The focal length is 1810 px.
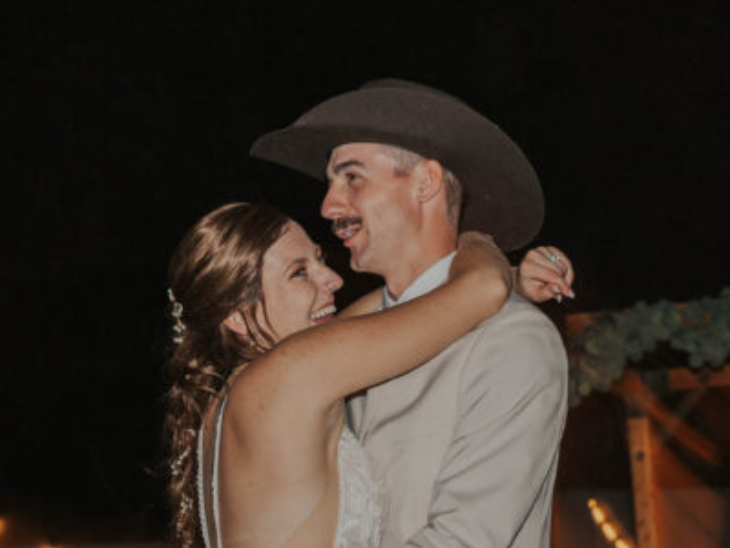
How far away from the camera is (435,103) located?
302cm

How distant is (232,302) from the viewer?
333 cm

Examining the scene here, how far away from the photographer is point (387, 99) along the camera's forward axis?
3028 mm

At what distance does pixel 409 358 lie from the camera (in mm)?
2806

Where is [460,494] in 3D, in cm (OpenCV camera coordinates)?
(14, 33, 272)

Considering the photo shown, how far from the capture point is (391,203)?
3066 millimetres

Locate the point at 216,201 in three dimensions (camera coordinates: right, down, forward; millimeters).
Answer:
(-1568, -758, 19067)

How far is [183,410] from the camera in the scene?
11.0 feet

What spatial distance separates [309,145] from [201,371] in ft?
1.54

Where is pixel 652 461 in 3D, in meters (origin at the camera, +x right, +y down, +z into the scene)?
(1.41, 0.92, 8.81)

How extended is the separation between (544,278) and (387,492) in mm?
738

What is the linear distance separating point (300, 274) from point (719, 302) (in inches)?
198

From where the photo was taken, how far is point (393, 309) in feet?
9.42

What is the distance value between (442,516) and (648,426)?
6279 millimetres

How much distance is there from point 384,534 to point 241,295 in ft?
2.03

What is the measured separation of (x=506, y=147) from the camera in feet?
10.1

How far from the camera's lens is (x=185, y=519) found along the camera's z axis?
134 inches

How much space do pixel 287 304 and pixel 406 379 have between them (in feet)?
1.52
